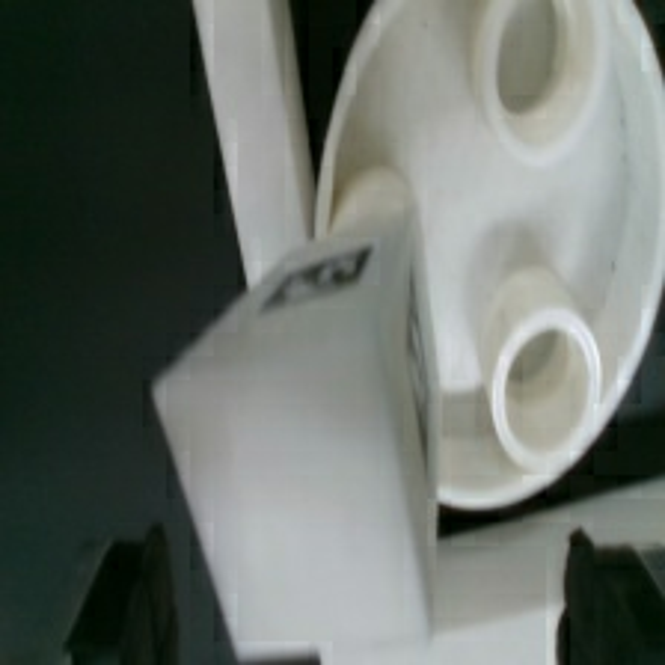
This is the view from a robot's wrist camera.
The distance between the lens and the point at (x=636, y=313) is 144 millimeters.
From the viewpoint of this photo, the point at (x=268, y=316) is 83 millimeters away.
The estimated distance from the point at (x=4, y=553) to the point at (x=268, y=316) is 203 millimeters.
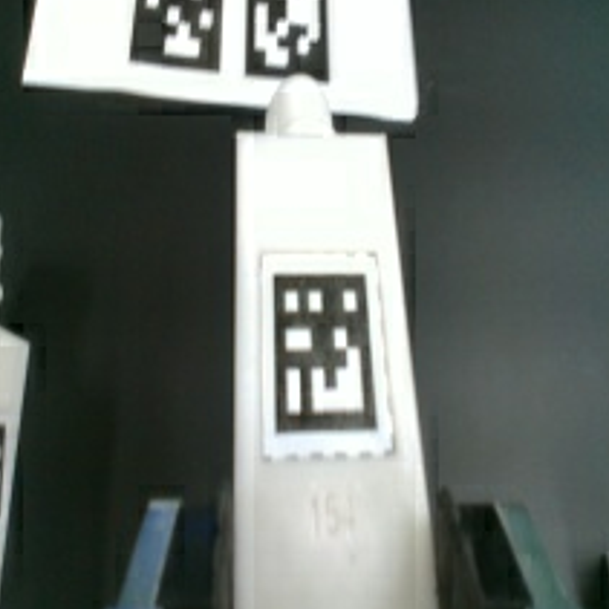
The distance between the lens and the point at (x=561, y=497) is 211 millimeters.
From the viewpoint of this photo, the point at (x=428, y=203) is 245 millimeters away.
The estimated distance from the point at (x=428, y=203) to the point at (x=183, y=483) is 148 millimeters.
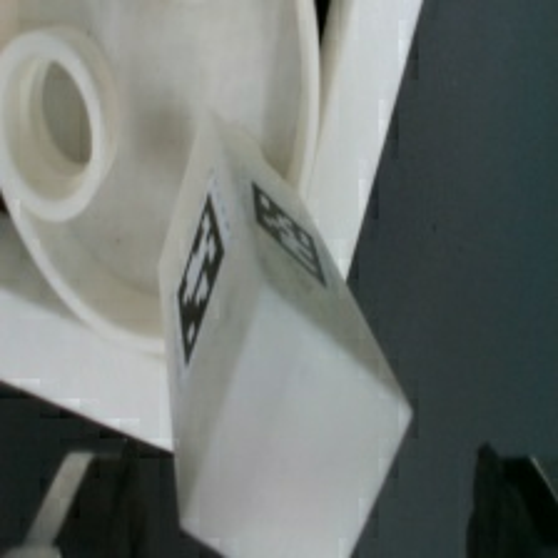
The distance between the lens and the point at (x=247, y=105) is 144 millimeters.
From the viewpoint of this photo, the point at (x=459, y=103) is 161 millimeters away.
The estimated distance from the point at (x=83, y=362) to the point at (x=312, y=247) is 86 millimeters.
